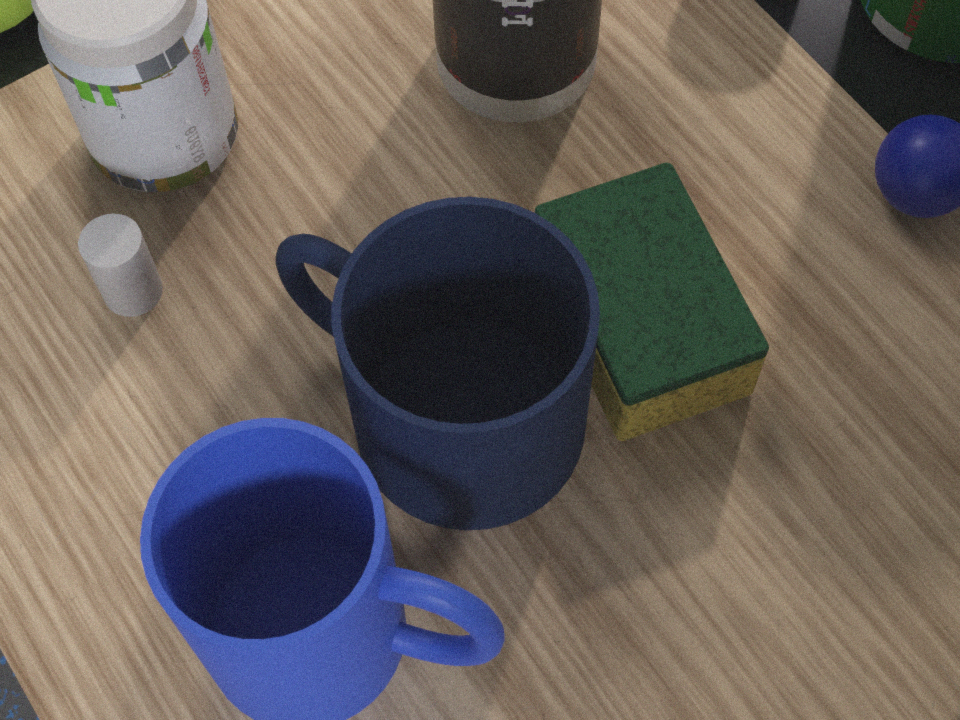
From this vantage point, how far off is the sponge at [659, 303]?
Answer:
51.9 cm
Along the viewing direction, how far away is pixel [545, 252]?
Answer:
48.8 cm
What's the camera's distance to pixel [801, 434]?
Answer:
53.6 cm
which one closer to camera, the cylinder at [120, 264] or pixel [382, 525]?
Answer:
pixel [382, 525]
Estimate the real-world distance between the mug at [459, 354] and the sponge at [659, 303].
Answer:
8.0 cm
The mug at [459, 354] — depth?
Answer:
54.8 cm
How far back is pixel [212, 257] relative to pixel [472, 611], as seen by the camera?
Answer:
15.0 cm
